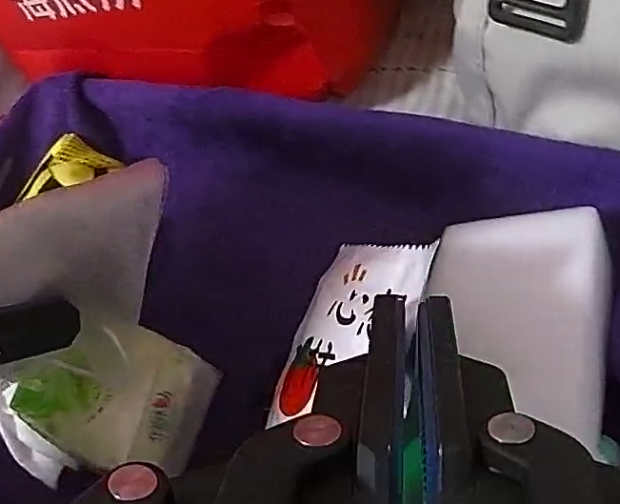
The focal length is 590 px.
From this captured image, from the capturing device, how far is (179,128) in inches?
10.34

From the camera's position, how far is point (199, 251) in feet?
0.81

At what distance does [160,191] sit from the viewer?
0.666 feet

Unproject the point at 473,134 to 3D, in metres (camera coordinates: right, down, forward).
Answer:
(0.054, -0.039, 0.187)

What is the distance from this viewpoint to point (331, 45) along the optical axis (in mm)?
231

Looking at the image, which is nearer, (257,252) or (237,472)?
(237,472)

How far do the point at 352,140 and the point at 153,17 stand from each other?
3.97 inches

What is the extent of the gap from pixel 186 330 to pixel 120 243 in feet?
0.16

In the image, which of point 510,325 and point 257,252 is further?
point 257,252

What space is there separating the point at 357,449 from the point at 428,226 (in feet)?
0.45

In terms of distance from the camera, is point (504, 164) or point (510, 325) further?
point (504, 164)

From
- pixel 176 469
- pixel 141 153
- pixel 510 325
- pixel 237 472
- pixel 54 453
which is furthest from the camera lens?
pixel 141 153

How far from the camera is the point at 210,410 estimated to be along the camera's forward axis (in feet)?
0.69

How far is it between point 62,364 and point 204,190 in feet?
0.33

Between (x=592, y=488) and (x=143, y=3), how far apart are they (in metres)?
0.23

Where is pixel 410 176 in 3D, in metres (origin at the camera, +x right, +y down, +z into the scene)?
(0.036, -0.027, 0.208)

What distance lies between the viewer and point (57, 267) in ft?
0.62

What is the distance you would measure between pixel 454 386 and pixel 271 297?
13.5 centimetres

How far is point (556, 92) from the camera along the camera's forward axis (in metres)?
0.17

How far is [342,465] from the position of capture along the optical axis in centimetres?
8.2

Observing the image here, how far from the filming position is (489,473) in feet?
0.25

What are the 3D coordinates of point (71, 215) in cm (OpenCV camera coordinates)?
(-8.0, -1.0, 18.6)

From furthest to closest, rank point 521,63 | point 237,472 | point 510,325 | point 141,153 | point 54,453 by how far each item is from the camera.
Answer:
point 141,153 > point 54,453 > point 521,63 > point 510,325 > point 237,472
